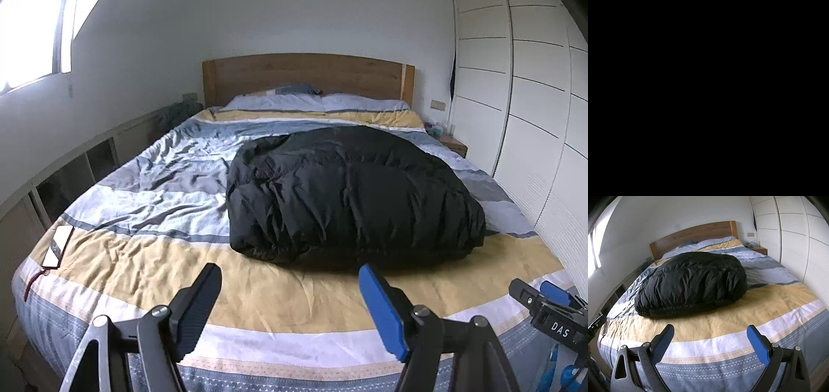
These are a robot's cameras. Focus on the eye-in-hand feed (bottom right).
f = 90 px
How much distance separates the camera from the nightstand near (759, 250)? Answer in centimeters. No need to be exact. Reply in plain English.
The camera sees the nightstand near (759, 250) at a depth of 144 centimeters.
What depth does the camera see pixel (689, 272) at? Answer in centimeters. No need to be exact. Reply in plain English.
From the viewpoint of this photo, pixel (689, 272) is 31 centimeters away.
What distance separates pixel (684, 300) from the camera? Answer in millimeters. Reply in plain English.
The estimated depth of pixel (684, 300) from the camera is 286 millimeters.
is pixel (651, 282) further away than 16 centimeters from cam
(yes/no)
yes
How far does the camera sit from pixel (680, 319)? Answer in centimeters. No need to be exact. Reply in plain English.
Pixel (680, 319) appears at a camera distance of 32 centimeters.
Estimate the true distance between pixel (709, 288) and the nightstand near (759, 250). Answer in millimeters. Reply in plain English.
The Euclidean distance from pixel (709, 288) to the nightstand near (759, 250) measures 1746 millimeters.
